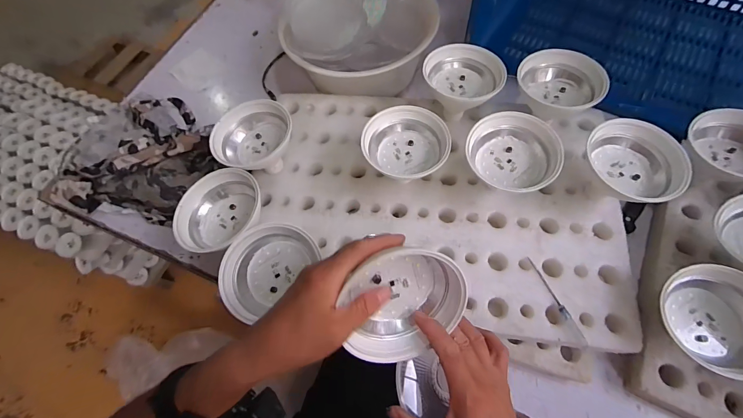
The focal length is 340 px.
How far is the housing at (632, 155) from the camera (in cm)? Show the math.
Edge pixels: (588, 161), (691, 161)
Actual size parallel to the image plane ≈ 12.5 cm
Size in the image = 691 − 588 = 103 px
Depth = focal length × actual size / size in the image = 340 × 12.5 / 103 = 41.3 cm
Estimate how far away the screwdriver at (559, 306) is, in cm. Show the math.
Edge pixels: (529, 257), (579, 348)
Actual size parallel to the image plane ≈ 12.8 cm
Size in the image = √((579 − 529)² + (348 − 257)²) = 104 px
Depth = focal length × actual size / size in the image = 340 × 12.8 / 104 = 41.8 cm
